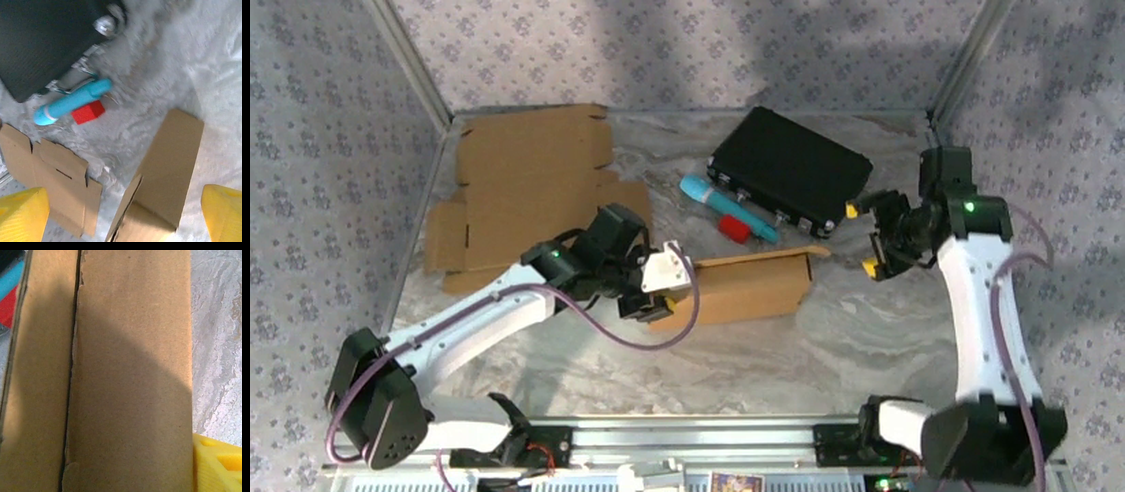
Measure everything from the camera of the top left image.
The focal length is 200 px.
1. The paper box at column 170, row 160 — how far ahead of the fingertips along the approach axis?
Approx. 9.8 centimeters.
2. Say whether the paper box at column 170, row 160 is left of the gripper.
No.
